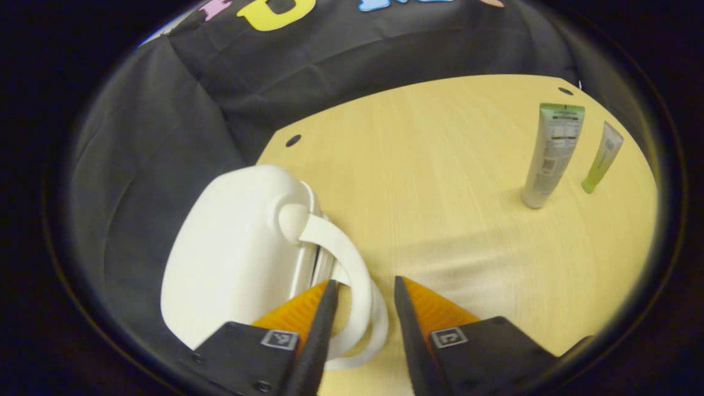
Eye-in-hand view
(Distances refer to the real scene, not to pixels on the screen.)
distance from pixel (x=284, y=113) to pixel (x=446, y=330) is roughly 1.095 metres
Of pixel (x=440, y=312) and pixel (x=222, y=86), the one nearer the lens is pixel (x=440, y=312).
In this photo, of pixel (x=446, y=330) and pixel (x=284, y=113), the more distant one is pixel (x=284, y=113).
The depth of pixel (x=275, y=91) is 0.800 metres.
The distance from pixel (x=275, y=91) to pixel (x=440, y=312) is 1.085 metres.
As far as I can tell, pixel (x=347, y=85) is 0.739 metres from the camera.
